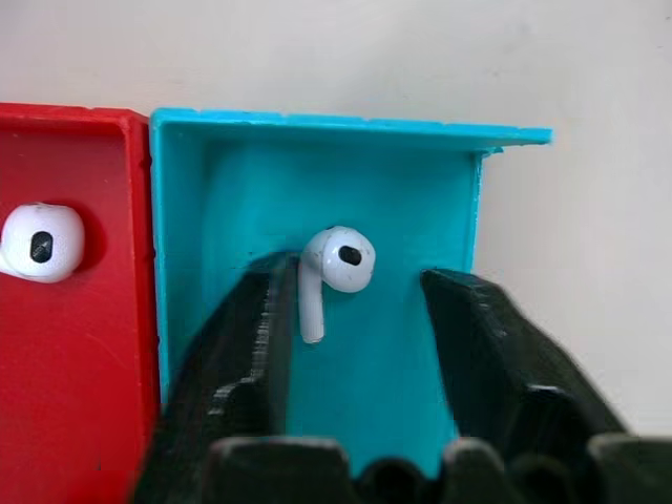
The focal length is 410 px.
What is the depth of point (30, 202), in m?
0.100
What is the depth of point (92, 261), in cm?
10.5
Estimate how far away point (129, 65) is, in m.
0.103
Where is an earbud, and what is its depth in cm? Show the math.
Pixel: (43, 235)
Opposite edges: (37, 282), (47, 204)
Size in the image = √((47 - 37)² + (282 - 204)²) = 79 px
Actual size ≈ 1.8 cm
Depth = focal length · actual size / size in the image = 410 · 1.8 / 79 = 9.3 cm
